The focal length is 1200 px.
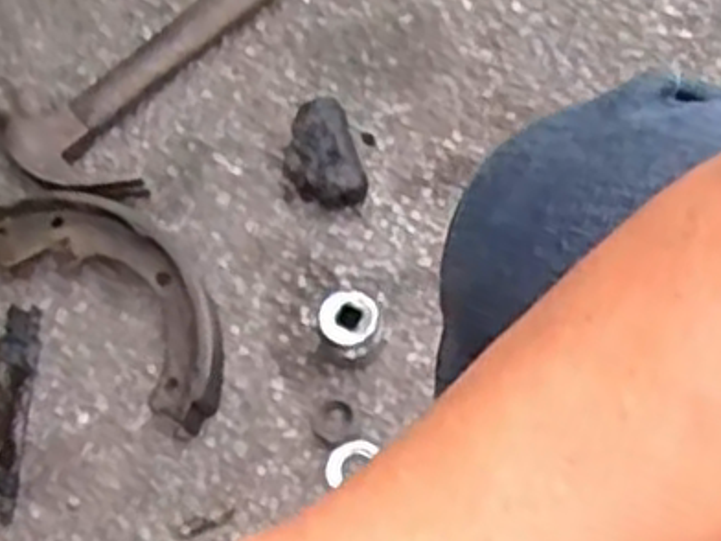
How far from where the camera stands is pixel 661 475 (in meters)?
0.22

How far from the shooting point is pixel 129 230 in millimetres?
766

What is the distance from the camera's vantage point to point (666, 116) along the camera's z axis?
311 mm

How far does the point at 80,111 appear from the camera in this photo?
80.4 cm

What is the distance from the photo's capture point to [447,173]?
802mm

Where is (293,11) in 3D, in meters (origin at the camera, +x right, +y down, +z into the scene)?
(-0.048, -0.184, 0.853)

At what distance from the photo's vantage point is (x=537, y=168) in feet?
1.02

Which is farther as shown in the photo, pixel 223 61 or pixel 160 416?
pixel 223 61

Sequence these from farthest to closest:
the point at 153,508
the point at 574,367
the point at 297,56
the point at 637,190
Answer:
the point at 297,56
the point at 153,508
the point at 637,190
the point at 574,367

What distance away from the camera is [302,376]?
75.9cm

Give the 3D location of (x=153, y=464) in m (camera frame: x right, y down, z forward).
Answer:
(-0.127, 0.119, 0.745)

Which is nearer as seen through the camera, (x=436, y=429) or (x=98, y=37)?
(x=436, y=429)

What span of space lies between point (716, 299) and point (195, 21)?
0.65 m

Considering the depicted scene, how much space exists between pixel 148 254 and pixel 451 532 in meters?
0.56

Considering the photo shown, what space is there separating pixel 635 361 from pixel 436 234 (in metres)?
0.56

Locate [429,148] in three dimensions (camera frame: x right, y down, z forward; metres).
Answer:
(0.047, -0.083, 0.808)

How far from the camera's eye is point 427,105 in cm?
82.1

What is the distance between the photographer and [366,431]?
0.74m

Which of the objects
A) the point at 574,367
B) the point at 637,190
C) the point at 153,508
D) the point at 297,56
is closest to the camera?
the point at 574,367

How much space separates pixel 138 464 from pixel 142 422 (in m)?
0.03

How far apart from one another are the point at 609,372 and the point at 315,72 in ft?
2.06

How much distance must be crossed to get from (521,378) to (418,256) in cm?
54.3

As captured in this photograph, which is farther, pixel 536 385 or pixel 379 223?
pixel 379 223
